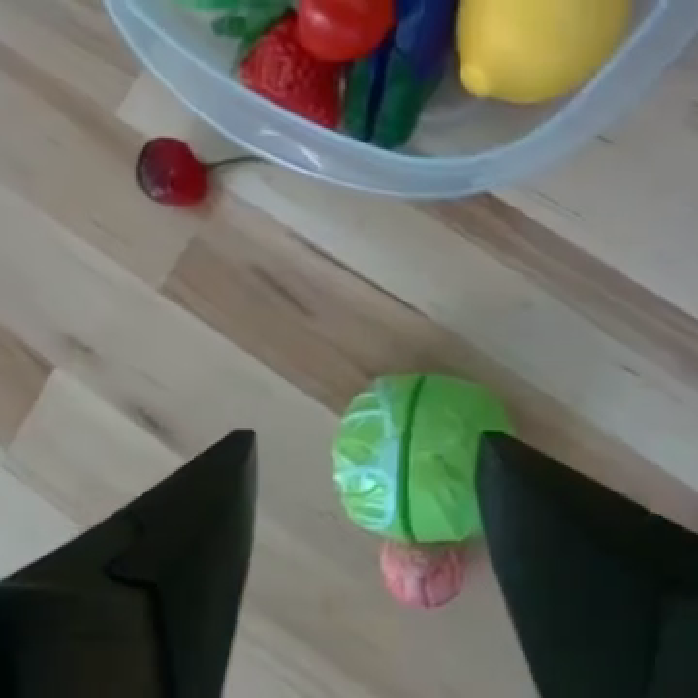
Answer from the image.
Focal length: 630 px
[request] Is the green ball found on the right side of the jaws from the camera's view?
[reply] Yes.
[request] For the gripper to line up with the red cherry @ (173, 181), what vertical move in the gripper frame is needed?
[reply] Up: 3.9 cm.
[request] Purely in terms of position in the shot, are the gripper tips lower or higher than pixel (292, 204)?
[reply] Lower.
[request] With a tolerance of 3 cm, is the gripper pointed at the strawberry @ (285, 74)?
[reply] No.
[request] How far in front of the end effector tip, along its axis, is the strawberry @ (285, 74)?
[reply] Around 9.4 cm.
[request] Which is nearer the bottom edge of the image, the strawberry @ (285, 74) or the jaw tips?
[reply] The jaw tips.
